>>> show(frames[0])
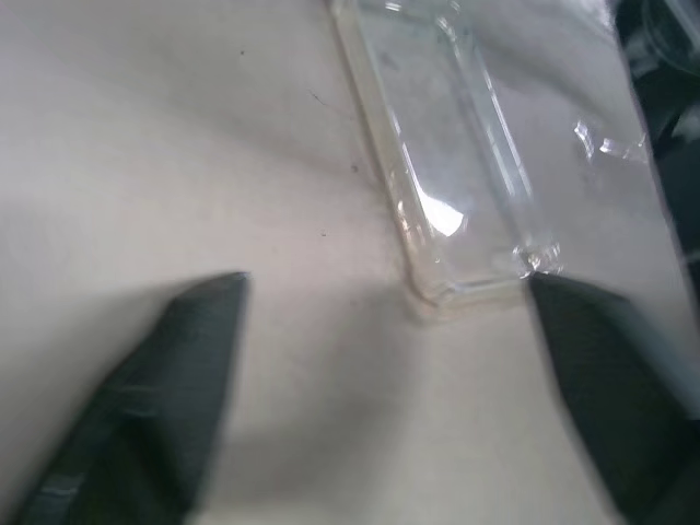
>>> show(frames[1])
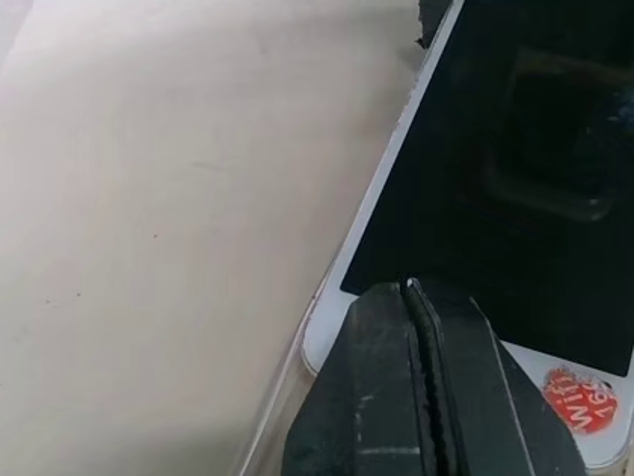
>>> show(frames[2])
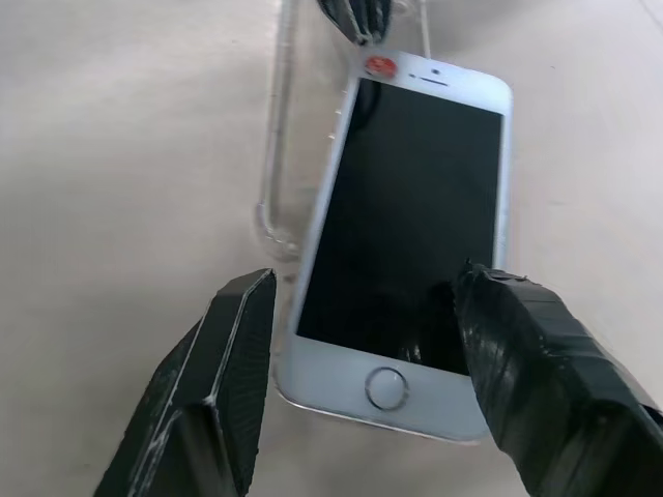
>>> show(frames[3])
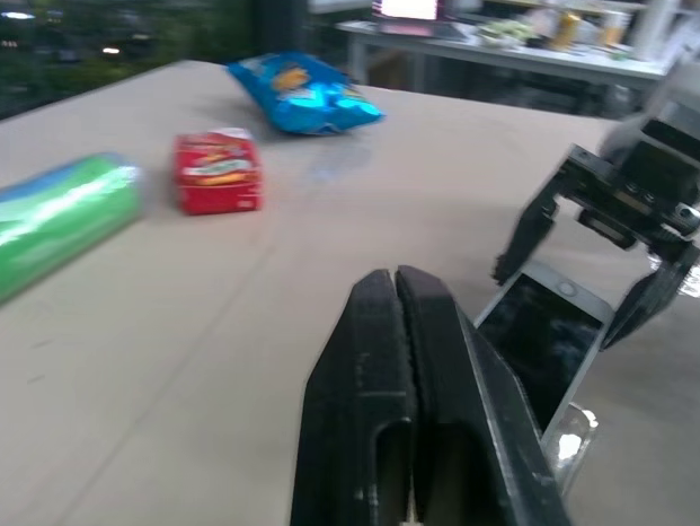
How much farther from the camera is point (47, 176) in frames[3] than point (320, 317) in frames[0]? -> 18.3 cm
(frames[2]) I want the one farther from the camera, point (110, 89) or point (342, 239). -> point (110, 89)
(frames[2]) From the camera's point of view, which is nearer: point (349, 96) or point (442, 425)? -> point (442, 425)
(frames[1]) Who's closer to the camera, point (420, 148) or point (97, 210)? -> point (420, 148)
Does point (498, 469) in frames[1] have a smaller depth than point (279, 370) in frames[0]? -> yes
